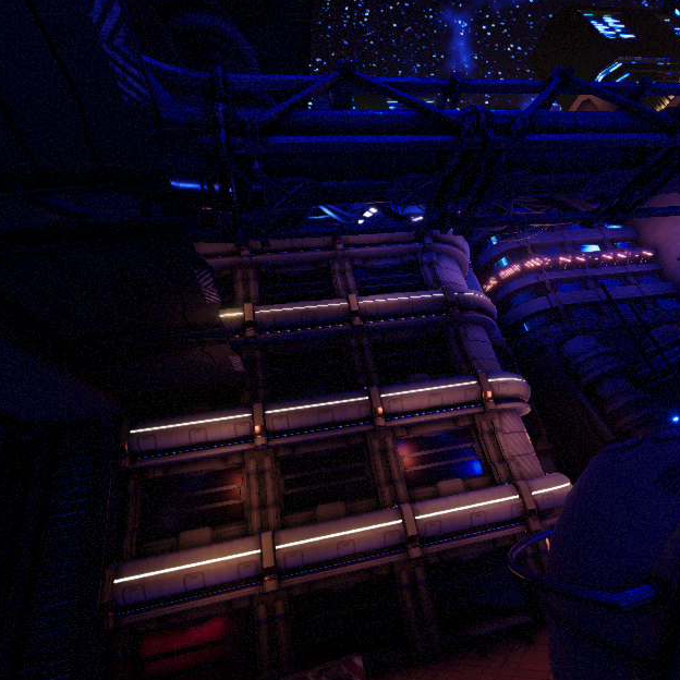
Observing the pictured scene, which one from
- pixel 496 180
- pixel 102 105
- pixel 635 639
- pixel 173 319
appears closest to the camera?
pixel 635 639

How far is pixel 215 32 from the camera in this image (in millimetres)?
21208

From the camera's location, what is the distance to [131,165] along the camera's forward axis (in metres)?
5.19

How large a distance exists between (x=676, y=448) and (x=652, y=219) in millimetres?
47082

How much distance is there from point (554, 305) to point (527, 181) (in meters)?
30.2

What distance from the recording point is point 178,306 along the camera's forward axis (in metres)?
8.60

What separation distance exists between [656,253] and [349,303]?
132ft

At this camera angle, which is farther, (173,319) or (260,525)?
(260,525)

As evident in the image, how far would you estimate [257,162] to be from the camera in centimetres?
630

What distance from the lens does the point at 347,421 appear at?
47.6 feet

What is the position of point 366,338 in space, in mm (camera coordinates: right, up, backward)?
(1270, 81, -16685)

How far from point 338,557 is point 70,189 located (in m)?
12.7

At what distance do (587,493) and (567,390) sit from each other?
75.4 feet

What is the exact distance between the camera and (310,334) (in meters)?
16.1

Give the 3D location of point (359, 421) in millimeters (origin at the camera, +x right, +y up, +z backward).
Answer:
(792, -3393, -14606)

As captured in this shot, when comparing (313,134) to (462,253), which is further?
(462,253)

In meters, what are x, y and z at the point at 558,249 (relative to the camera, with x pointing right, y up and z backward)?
(23.54, 9.82, -37.79)

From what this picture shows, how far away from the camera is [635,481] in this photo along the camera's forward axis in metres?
4.29

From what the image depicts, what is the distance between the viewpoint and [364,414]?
47.6ft

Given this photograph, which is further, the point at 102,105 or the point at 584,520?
the point at 584,520

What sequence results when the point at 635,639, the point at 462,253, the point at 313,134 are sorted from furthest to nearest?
the point at 462,253 → the point at 313,134 → the point at 635,639

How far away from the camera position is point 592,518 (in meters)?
4.58

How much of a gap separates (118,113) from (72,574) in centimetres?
1335
